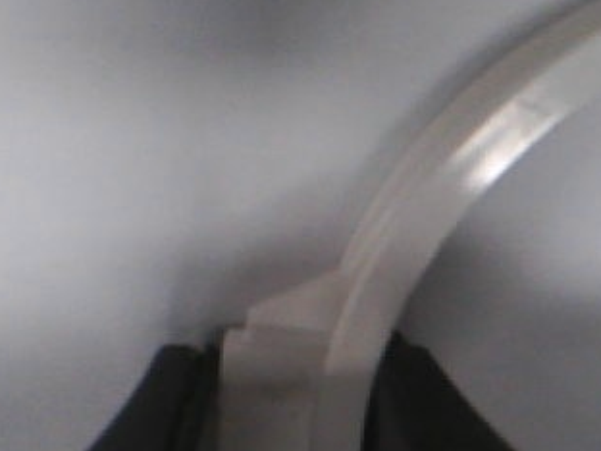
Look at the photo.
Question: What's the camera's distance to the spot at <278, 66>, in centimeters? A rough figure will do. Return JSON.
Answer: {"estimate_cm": 12}

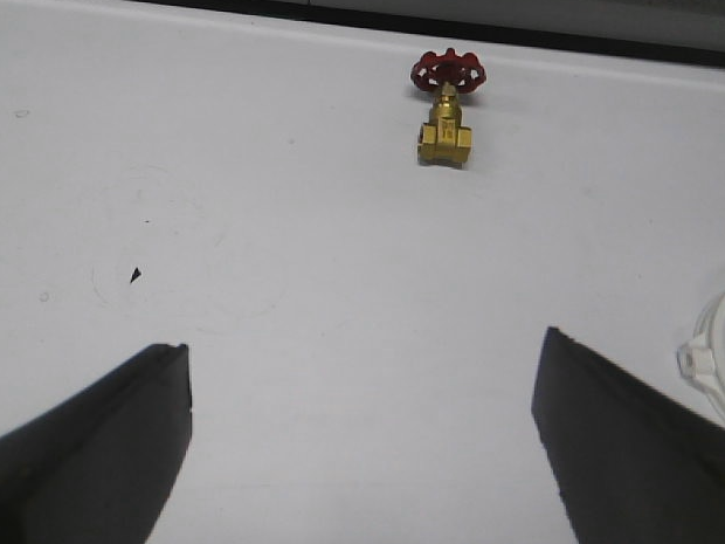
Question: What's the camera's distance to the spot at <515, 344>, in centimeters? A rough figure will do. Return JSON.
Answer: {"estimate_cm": 35}

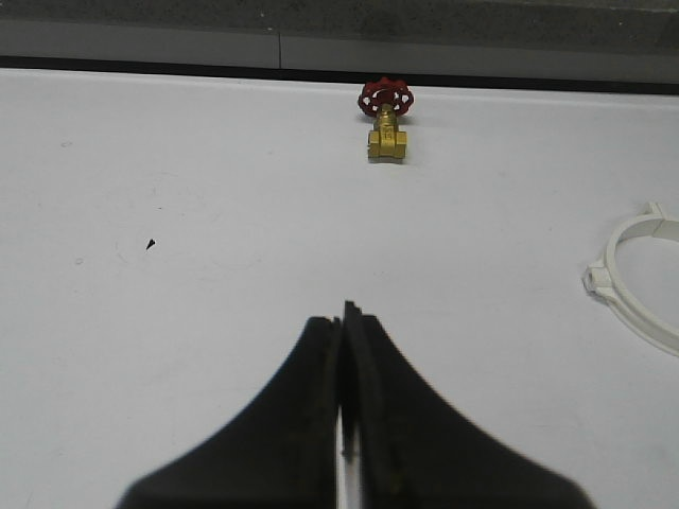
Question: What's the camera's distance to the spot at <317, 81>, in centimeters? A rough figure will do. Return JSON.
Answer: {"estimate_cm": 55}

